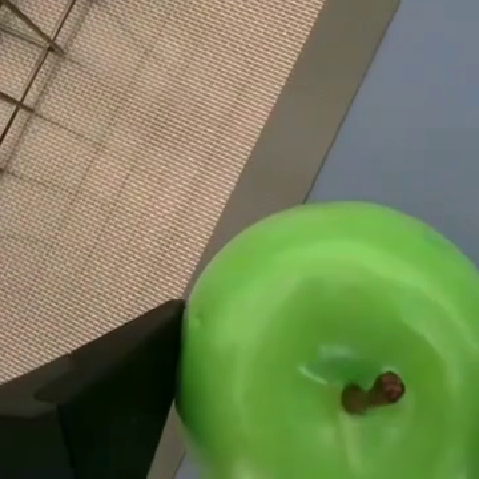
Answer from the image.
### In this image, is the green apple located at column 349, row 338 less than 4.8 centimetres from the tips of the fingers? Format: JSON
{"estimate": true}

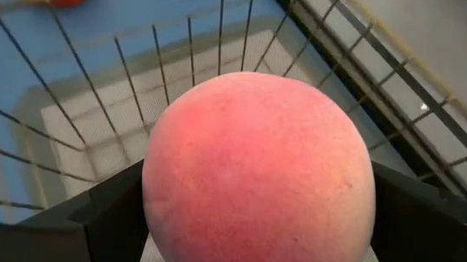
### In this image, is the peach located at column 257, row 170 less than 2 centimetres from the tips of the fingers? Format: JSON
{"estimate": false}

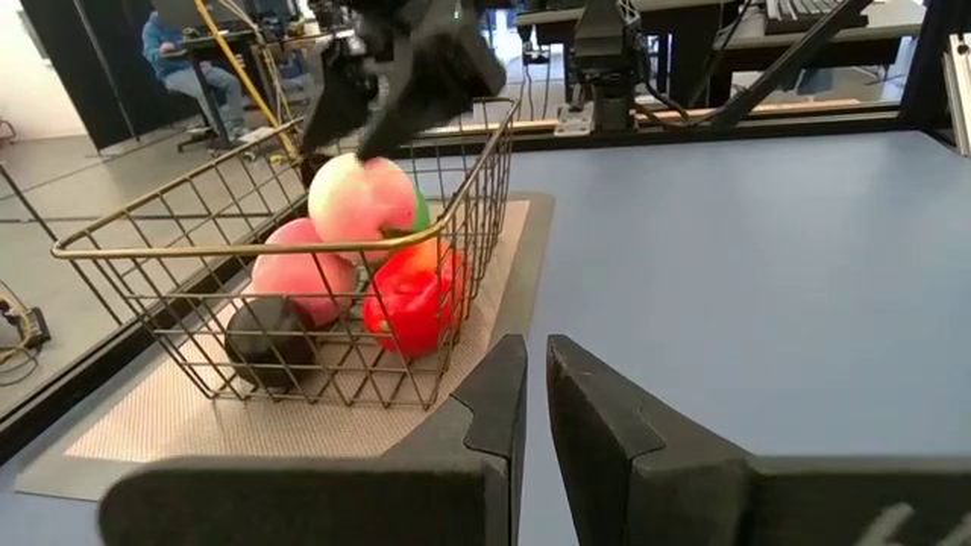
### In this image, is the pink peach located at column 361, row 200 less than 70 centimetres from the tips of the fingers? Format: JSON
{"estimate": true}

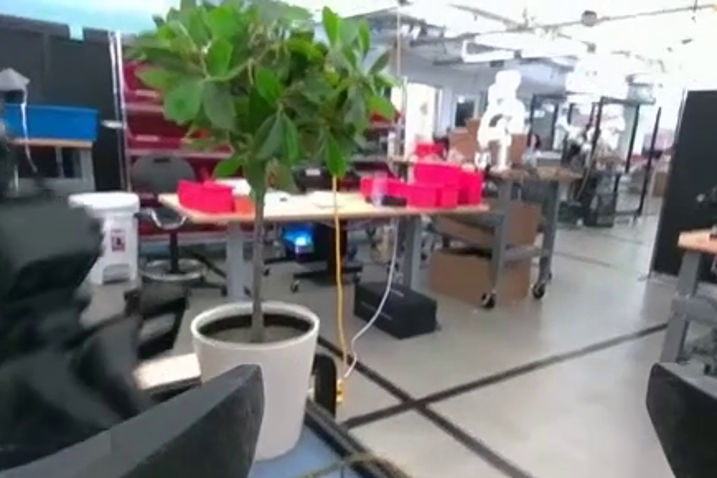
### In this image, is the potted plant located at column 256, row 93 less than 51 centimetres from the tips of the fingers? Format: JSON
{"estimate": true}

